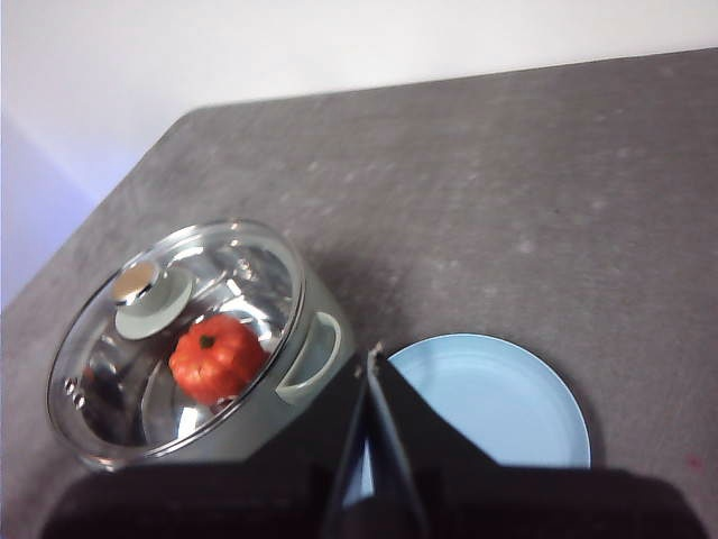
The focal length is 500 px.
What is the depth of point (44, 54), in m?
1.078
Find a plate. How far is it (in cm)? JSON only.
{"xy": [495, 398], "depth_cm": 43.2}
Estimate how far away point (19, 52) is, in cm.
109.6
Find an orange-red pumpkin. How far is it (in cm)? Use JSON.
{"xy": [215, 355], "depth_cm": 43.1}
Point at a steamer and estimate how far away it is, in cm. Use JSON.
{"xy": [303, 337], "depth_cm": 38.8}
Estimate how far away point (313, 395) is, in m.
0.378
